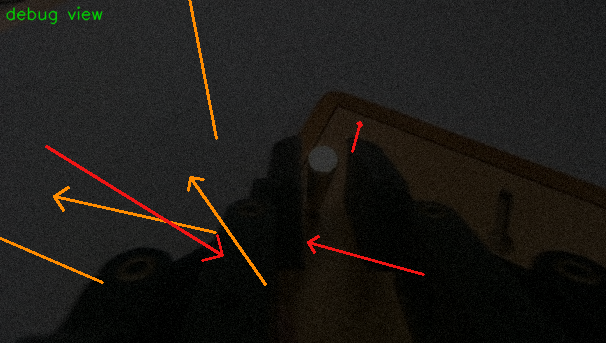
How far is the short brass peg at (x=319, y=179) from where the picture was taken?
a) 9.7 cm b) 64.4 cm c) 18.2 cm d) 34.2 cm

a)

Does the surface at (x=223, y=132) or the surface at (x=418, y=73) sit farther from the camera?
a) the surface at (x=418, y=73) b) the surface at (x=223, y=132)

a)

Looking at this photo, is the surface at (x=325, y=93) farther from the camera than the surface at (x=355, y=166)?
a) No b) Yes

b)

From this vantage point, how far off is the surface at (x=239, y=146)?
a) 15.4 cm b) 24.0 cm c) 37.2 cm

a)

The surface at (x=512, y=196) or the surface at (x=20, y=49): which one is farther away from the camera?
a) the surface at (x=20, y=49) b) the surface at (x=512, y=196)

a)

